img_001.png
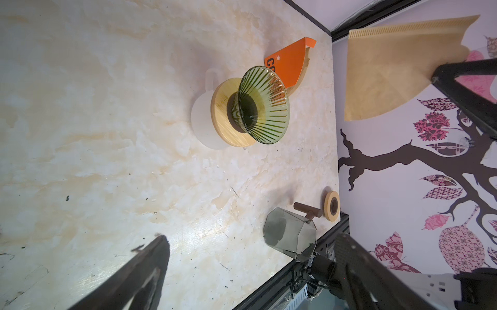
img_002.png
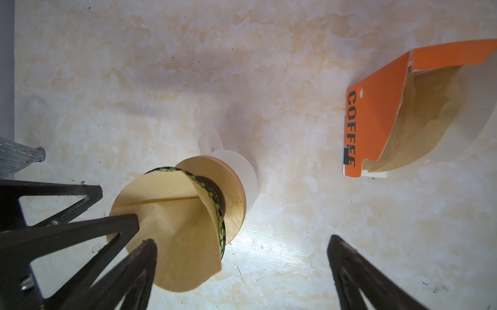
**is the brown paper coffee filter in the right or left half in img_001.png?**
right

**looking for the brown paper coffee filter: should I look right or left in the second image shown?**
left

